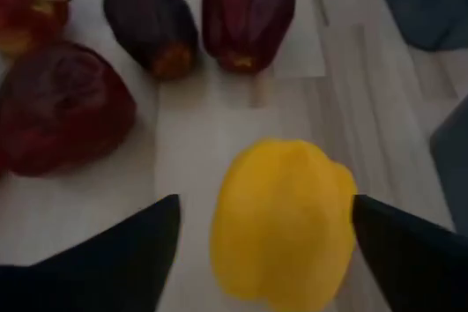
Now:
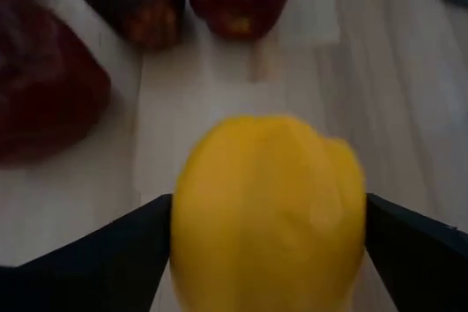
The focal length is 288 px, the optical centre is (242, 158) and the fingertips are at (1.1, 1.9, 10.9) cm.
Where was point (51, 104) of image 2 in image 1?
[93, 126]
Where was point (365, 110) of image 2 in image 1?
[344, 131]
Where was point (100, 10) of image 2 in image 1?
[129, 49]
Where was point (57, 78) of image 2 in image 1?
[101, 107]
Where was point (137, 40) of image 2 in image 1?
[158, 74]
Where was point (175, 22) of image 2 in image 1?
[190, 59]
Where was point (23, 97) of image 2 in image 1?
[75, 122]
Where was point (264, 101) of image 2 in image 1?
[262, 123]
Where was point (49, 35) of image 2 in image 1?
[98, 74]
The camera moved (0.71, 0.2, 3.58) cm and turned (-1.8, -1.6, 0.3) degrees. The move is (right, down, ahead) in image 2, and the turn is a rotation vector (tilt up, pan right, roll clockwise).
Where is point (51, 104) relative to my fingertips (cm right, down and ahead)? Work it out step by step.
Same point in image 1: (93, 126)
Lens distortion: small
Without the rotation = (93, 126) rotated by (1.8, 1.6, -0.3) degrees = (102, 118)
Shift in x = 102 - 51 = 51 px
Pixels from centre = 102 - 242 = -140 px
Depth = (focal length * move right - pixels from centre * move ahead) / shift = (288 * 0.71 - (-140) * 3.58) / 51 = (204.48 - (-501.2)) / 51 = 705.68 / 51 = 13.8 cm
Right of the camera = (x - centre x) * depth / focal length = (51 - 242) * 13.8 / 288 = -9.2 cm
Down from the camera = (y - centre y) * depth / focal length = (104 - 158) * 13.8 / 288 = -2.6 cm
From the fingertips = (right, down, depth) - fingertips = (-9.2, -2.6, 13.8) - (1.1, 1.9, 10.9) = (-10.3, -4.5, 2.9) cm
Would closing now pinch that exact spot? no
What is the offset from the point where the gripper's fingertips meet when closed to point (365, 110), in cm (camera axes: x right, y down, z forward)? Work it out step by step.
Same point in image 1: (344, 131)
Lens distortion: small
Without the rotation = (344, 131) rotated by (1.8, 1.6, -0.3) degrees = (353, 121)
Shift in x = 353 - 365 = -12 px
Pixels from centre = 353 - 242 = 111 px
Depth = (focal length * move right - pixels from centre * move ahead) / shift = (288 * 0.71 - 111 * 3.58) / (-12) = (204.48 - 397.38) / (-12) = -192.9 / (-12) = 16.1 cm
Right of the camera = (x - centre x) * depth / focal length = (365 - 242) * 16.1 / 288 = 6.9 cm
Down from the camera = (y - centre y) * depth / focal length = (110 - 158) * 16.1 / 288 = -2.7 cm
From the fingertips = (right, down, depth) - fingertips = (6.9, -2.7, 16.1) - (1.1, 1.9, 10.9) = (5.8, -4.6, 5.2) cm
Would closing now pinch that exact spot? no
